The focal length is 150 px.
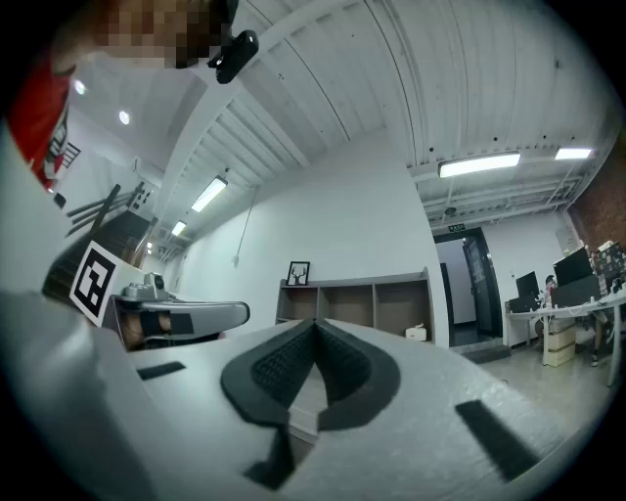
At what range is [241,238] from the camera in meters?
1.91

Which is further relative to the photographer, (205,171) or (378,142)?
(205,171)

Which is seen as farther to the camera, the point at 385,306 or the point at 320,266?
the point at 320,266

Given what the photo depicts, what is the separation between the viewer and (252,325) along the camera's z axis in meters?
1.19

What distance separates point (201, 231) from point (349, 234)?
4.22 metres

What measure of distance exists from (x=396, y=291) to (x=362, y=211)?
600 millimetres

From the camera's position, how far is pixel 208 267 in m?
2.23

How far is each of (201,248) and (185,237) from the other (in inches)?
73.16

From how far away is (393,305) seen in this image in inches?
28.02

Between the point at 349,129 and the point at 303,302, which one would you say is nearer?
the point at 303,302

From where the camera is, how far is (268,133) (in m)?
1.50

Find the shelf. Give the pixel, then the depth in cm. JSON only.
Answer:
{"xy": [352, 304], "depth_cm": 82.8}

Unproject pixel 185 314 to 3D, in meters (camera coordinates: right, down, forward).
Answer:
(-0.114, 0.060, 0.100)

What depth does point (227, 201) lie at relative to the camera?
8.686 ft

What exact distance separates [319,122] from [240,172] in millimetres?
1399

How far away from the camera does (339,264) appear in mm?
982

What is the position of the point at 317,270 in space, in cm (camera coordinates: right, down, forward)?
(2.3, 16.8, 105.8)

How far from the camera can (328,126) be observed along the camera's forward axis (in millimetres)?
1407
